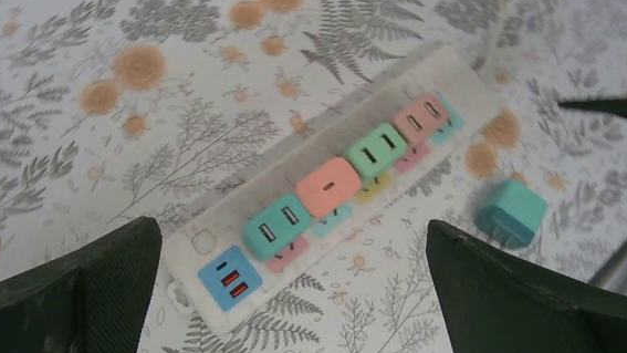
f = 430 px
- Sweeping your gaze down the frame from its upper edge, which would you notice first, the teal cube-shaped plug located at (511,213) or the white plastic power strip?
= the white plastic power strip
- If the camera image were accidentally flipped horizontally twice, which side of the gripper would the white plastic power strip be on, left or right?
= right
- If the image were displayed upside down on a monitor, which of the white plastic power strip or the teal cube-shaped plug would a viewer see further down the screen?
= the white plastic power strip
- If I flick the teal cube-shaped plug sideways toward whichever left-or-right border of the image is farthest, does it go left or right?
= left
